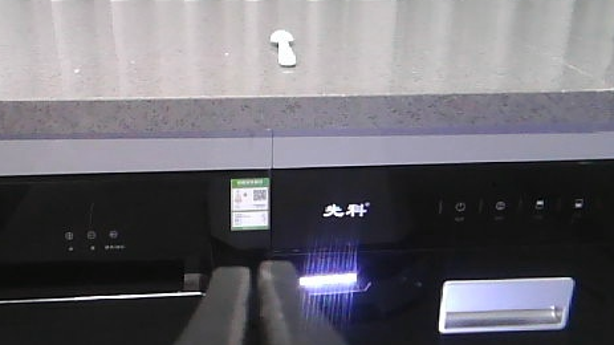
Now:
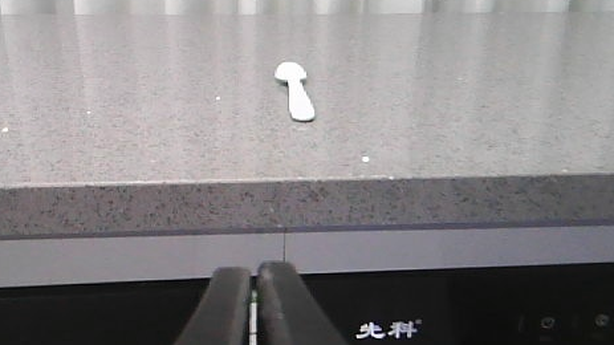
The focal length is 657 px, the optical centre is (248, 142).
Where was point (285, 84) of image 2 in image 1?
[277, 45]
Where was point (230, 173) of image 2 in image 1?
[234, 93]
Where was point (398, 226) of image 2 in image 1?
[350, 132]
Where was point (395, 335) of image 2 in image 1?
[351, 214]
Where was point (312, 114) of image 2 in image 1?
[294, 62]
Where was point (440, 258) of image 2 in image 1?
[381, 156]
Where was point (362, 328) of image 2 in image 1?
[327, 208]
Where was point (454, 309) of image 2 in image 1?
[392, 195]
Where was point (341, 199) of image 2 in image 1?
[309, 111]
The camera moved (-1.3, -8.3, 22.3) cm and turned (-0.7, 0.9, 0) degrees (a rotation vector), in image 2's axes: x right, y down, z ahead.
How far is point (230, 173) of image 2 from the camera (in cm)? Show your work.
In image 1: (234, 93)
Lens distortion: small
Without the rotation = (234, 93) rotated by (0.7, -0.9, 0) degrees = (224, 85)
Disparity in y = 85 - 173 = -88 px
Pixels from centre = 85 - 142 = -57 px
Depth = (focal length · move down - pixels from centre · move ahead) / disparity = (657 · (-8.3) - (-57) · 22.3) / (-88) = (-5453.1 - (-1271.1)) / (-88) = -4182 / (-88) = 47.5 cm
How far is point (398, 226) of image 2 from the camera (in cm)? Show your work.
In image 1: (350, 132)
Lens distortion: small
Without the rotation = (350, 132) rotated by (0.7, -0.9, 0) degrees = (339, 124)
Disparity in y = 124 - 226 = -102 px
Pixels from centre = 124 - 142 = -18 px
Depth = (focal length · move down - pixels from centre · move ahead) / disparity = (657 · (-8.3) - (-18) · 22.3) / (-102) = (-5453.1 - (-401.4)) / (-102) = -5051.7 / (-102) = 49.5 cm
